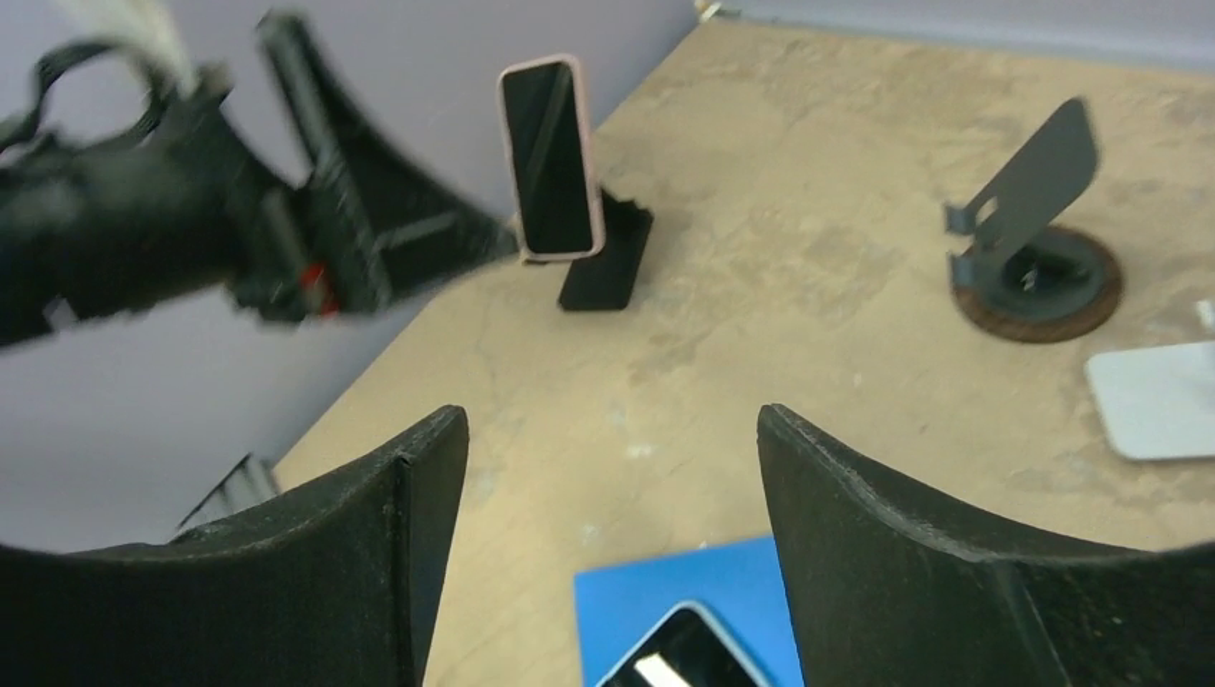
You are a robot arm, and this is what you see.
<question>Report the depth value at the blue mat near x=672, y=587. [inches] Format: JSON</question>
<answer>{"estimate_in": 14.9}</answer>
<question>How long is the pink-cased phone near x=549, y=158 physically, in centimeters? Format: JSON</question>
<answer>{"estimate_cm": 15.4}</answer>
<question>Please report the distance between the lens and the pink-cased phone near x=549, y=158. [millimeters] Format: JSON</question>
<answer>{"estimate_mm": 485}</answer>
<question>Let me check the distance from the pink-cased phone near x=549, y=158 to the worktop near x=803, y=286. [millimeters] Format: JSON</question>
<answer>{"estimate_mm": 220}</answer>
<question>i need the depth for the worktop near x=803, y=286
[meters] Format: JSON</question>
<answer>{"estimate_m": 0.477}</answer>
